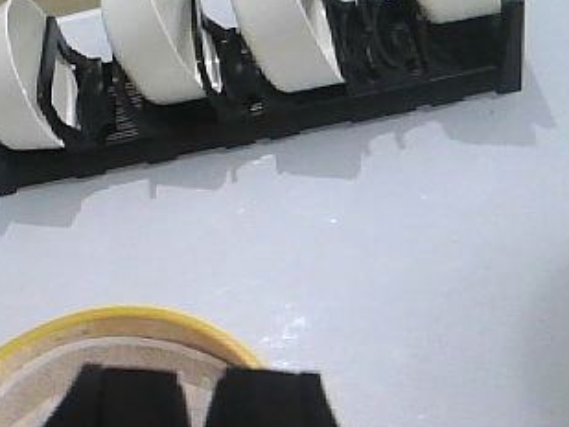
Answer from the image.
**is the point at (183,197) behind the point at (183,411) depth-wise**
yes

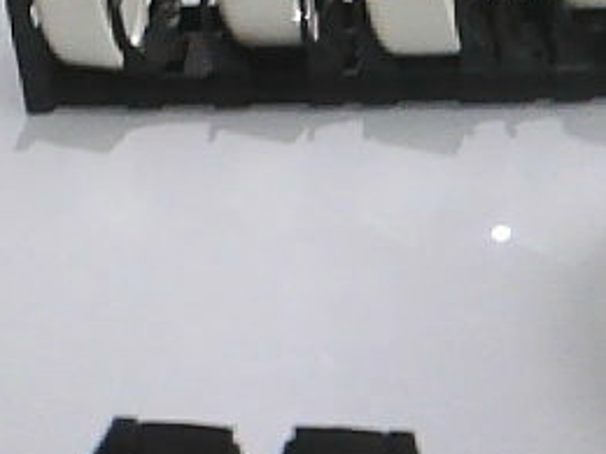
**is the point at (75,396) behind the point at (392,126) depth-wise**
no

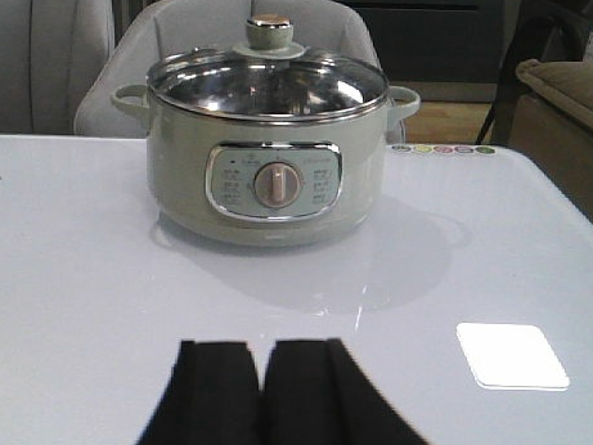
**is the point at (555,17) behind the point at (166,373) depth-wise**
yes

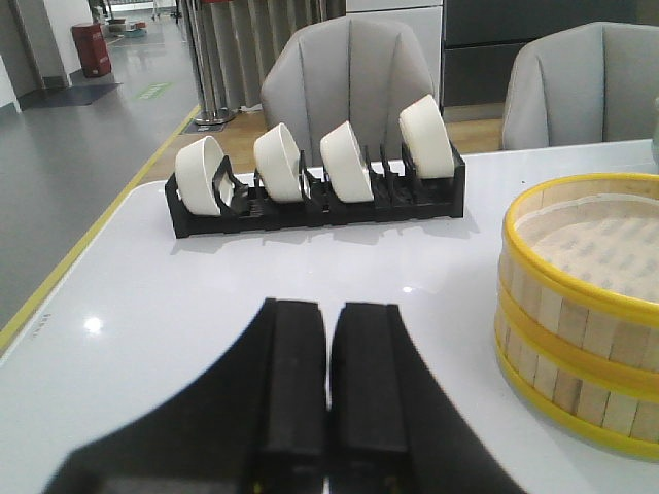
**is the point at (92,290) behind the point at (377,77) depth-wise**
no

